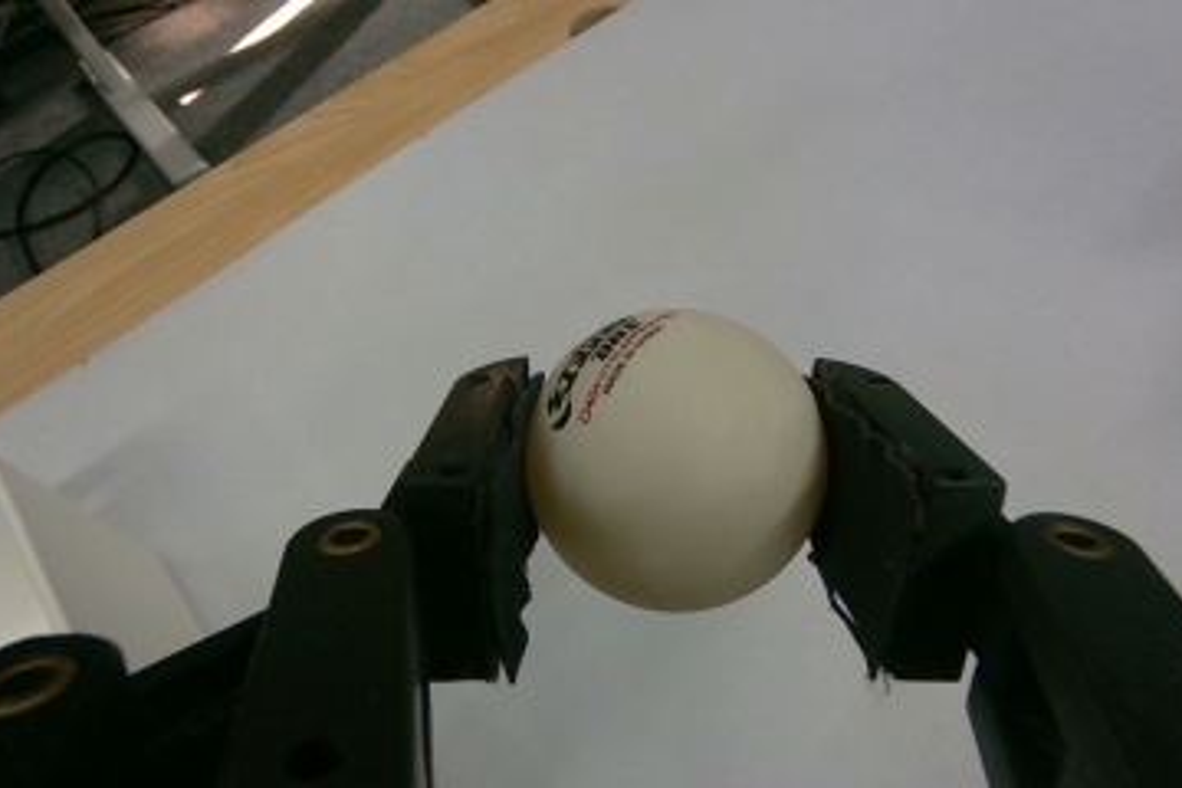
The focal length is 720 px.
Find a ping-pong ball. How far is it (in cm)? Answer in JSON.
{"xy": [674, 431], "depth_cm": 7.5}
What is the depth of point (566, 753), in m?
0.232
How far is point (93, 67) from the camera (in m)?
1.373
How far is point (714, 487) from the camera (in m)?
0.074
